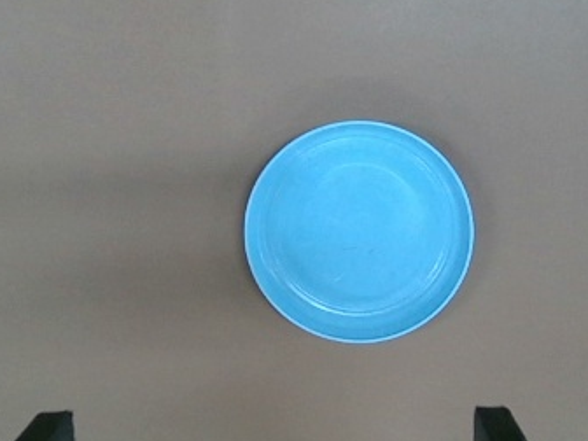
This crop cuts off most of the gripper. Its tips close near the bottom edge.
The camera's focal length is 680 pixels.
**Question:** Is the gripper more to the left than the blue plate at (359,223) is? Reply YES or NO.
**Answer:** YES

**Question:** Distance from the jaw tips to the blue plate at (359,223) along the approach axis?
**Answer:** around 43.6 centimetres

